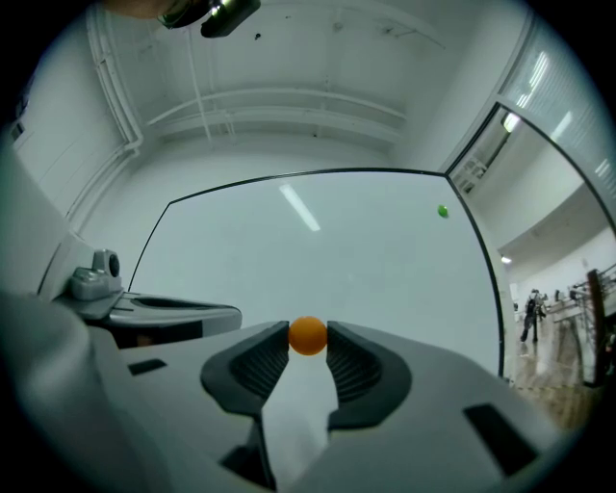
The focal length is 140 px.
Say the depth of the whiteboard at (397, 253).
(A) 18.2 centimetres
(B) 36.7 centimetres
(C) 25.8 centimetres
C
